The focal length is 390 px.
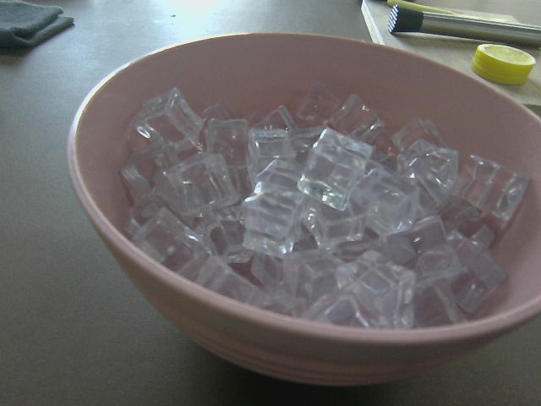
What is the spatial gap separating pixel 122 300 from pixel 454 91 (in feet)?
0.69

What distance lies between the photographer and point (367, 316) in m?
0.14

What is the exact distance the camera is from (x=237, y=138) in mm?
204

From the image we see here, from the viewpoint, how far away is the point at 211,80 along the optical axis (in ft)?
0.74

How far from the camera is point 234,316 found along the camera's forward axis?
94mm

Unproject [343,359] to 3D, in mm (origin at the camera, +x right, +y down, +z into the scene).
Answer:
(19, 39, 101)

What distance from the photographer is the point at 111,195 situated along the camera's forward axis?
16.7cm

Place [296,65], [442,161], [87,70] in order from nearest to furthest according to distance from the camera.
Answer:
[442,161] → [296,65] → [87,70]

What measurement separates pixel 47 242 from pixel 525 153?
0.26 meters

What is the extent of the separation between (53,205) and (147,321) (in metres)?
0.11

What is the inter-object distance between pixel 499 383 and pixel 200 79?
0.22 m

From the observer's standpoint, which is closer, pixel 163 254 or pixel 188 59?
pixel 163 254

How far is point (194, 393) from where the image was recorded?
17.3cm

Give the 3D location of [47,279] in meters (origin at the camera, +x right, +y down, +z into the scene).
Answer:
(-0.119, 0.040, 0.210)

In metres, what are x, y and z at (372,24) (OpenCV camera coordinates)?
(0.138, -0.246, 0.535)

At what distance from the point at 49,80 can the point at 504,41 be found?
0.53m

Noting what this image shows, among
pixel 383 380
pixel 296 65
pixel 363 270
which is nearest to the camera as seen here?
pixel 383 380

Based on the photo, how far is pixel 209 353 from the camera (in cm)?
18.6

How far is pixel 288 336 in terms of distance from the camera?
0.09 metres

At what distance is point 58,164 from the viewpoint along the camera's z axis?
0.28m

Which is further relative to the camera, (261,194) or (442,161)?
(442,161)

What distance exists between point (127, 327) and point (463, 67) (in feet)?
1.42

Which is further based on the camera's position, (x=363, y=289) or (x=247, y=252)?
(x=247, y=252)
